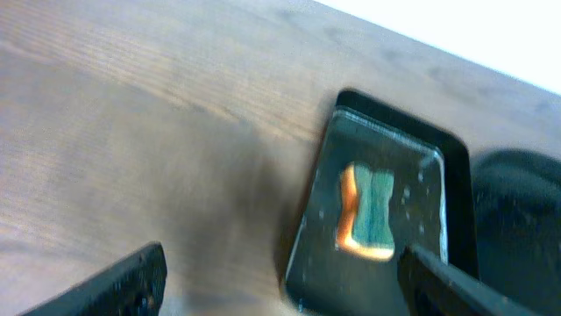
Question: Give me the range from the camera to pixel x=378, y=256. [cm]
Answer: Approx. 28.2 cm

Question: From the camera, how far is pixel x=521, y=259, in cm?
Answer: Approx. 34.3 cm

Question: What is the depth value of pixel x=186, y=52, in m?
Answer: Approx. 0.377 m

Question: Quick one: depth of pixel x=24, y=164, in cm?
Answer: Approx. 25.4 cm

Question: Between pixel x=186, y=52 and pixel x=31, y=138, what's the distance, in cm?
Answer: Approx. 19.8 cm

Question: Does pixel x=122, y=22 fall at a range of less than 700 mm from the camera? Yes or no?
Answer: Yes

